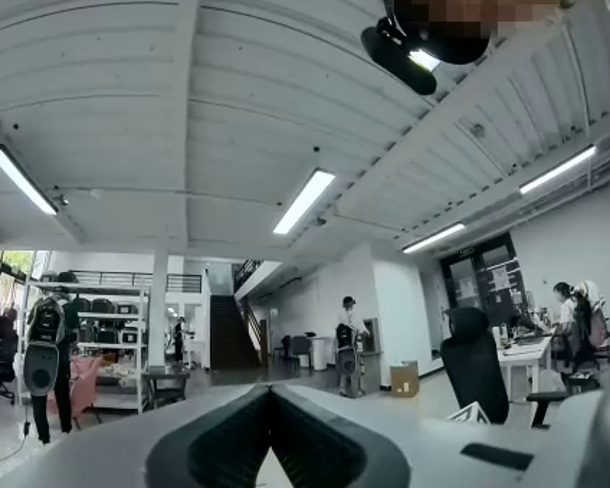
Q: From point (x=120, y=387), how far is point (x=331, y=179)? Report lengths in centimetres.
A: 408.4 cm.
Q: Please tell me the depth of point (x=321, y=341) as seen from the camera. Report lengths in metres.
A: 4.368 m.
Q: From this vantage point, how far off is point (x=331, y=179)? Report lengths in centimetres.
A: 199.0 cm.
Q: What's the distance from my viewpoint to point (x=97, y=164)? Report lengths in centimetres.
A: 160.6 cm.
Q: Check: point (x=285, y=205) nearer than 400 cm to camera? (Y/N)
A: Y.
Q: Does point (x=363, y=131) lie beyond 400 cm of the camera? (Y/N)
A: N.
